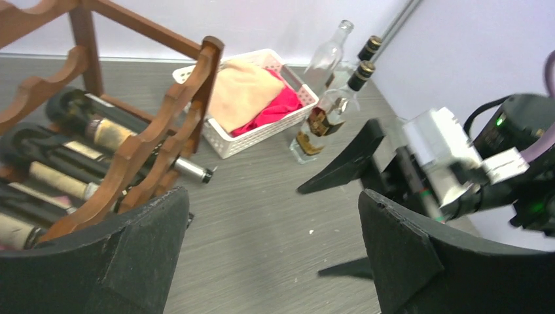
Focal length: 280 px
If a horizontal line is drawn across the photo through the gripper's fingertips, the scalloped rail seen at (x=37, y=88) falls above it.
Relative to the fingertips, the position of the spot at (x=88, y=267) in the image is lower.
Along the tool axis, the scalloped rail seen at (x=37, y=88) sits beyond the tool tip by 247 mm.
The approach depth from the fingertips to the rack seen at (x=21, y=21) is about 254 mm.
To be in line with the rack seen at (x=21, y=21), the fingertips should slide 298 mm left.
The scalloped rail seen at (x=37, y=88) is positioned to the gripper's left.
